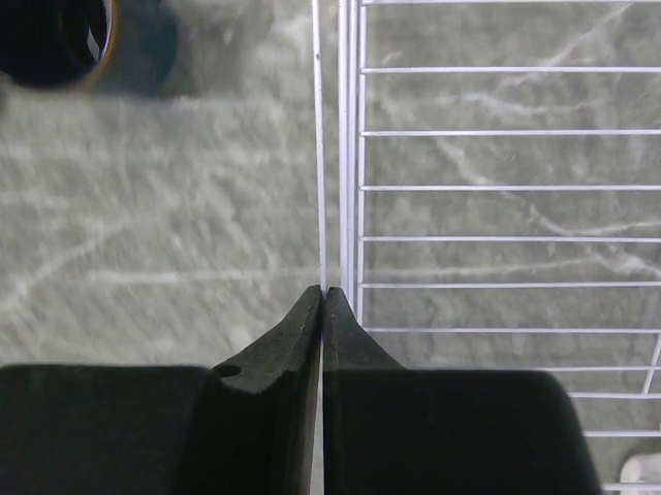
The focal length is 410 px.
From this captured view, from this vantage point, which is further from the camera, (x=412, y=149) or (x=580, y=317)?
(x=580, y=317)

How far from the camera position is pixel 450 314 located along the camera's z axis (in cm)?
27.5

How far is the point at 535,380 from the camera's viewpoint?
3.3 centimetres

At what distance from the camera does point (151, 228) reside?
9.99 inches

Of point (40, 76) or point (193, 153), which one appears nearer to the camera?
point (40, 76)

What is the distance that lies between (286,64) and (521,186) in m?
0.155

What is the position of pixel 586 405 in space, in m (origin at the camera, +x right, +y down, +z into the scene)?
(0.187, 0.121, 0.303)

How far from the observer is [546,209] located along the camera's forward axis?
250 millimetres

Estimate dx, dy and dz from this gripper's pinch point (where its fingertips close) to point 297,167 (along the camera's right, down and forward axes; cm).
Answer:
(-1.8, -6.4, 9.2)

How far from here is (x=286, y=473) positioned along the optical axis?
0.220ft

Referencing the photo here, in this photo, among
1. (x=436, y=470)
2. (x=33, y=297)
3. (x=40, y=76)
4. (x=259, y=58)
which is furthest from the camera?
(x=33, y=297)

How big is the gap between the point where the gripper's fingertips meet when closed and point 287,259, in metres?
0.115

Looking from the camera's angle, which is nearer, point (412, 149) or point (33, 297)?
point (412, 149)

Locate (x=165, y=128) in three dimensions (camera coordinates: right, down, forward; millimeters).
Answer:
(-99, -67, 233)

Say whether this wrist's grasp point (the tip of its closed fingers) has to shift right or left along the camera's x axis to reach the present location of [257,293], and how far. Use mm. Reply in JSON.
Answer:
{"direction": "left", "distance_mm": 48}

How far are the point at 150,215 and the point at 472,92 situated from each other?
0.205m

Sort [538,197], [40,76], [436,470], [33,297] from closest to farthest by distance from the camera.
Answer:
[436,470], [40,76], [538,197], [33,297]

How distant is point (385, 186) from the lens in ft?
0.804

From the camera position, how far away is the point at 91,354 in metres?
0.286

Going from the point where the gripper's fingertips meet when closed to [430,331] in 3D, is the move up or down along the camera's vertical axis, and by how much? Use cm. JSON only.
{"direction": "down", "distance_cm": 4.1}

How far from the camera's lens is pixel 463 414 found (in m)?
0.031

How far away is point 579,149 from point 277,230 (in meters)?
0.188

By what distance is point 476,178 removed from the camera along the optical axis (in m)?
0.244

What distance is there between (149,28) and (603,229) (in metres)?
0.292

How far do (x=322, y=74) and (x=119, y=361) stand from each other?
0.240 m

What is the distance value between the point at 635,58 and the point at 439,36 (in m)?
0.110

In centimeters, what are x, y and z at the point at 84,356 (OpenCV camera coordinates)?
(-18.1, 7.9, 28.6)
